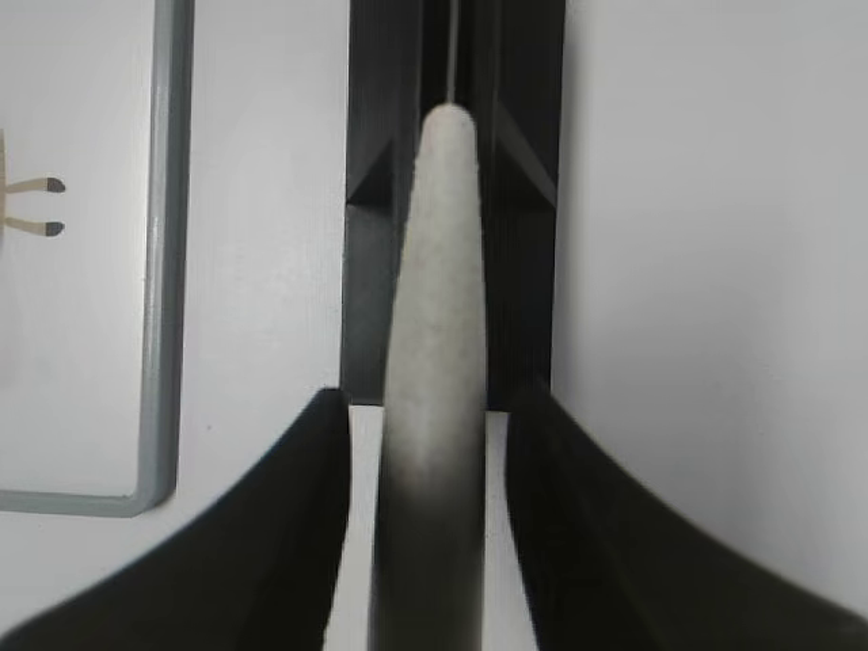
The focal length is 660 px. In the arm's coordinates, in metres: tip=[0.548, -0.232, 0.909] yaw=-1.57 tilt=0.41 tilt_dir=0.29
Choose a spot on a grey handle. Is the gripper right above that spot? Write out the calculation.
Grey handle: pixel (434, 341)
Spot straight below the gripper: (430, 440)
Offset right in the image ≈ 0.002 m
Offset up in the image ≈ 0.020 m
Image right, in the arm's axes = (cos(yaw), sin(yaw)) = (cos(-1.57), sin(-1.57)) = (0.001, -1.000)
Image up, in the arm's axes = (-sin(yaw), cos(yaw)) = (1.000, 0.001)
Move = offset right * image right + offset up * image up = 0.002 * (0.001, -1.000) + 0.020 * (1.000, 0.001) = (0.020, -0.002) m
New position = tip + move = (0.548, -0.232) + (0.020, -0.002) = (0.568, -0.234) m
Distance to move = sqrt(0.020^2 + (-0.002)^2) = 0.02010 m
Lined up (within 0.02 m)? 0.02010 >= 0.02, so no
